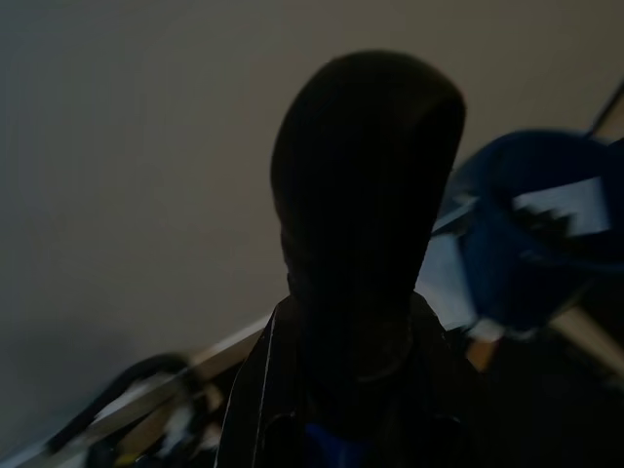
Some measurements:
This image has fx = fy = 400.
What is the distance between the camera and the point at <274, 362>? Reply in plain English. -> Estimated at 6.9cm.
Out of the point at <12, 214> and the point at <169, 409>, which is closer in? Reply in plain English. -> Going with the point at <12, 214>.
From the camera, how far is the point at <112, 369>? Reply in plain English. -> Maybe 48.5cm.
